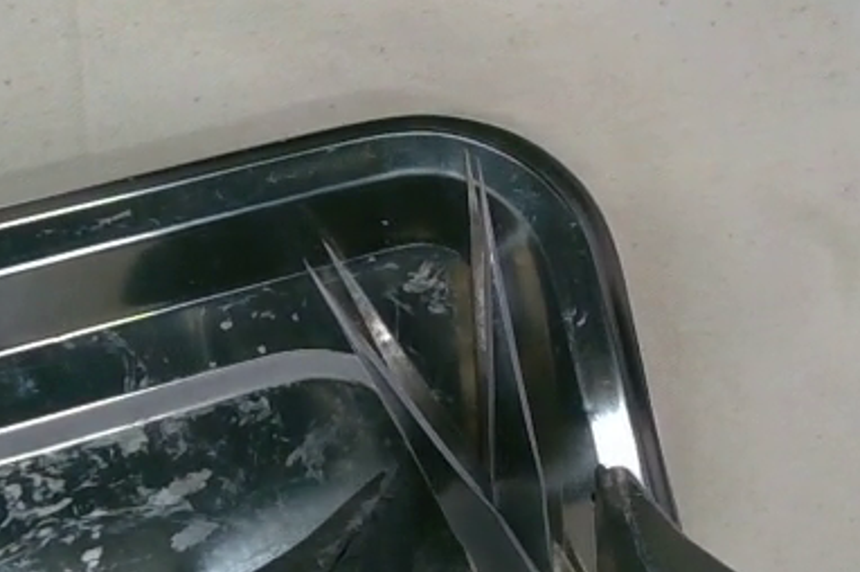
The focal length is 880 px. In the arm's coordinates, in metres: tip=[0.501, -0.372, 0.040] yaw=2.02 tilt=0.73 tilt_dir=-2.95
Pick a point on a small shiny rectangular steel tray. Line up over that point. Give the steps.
Small shiny rectangular steel tray: pixel (97, 401)
Where the gripper would land: (493, 454)
Gap right in the image ≈ -0.067 m
Gap up in the image ≈ 0.012 m
Image right, in the arm's axes = (cos(yaw), sin(yaw)) = (cos(2.02), sin(2.02)) = (-0.434, 0.901)
Image up, in the arm's axes = (-sin(yaw), cos(yaw)) = (-0.901, -0.434)
Move = gap right * image right + gap up * image up = -0.067 * (-0.434, 0.901) + 0.012 * (-0.901, -0.434) = (0.018, -0.066) m
Goal = tip + move = (0.501, -0.372) + (0.018, -0.066) = (0.519, -0.438) m
Length of the move = sqrt(0.018^2 + (-0.066)^2) = 0.068 m
Lined up before the move (within 0.02 m)? 0.068 >= 0.02, so no
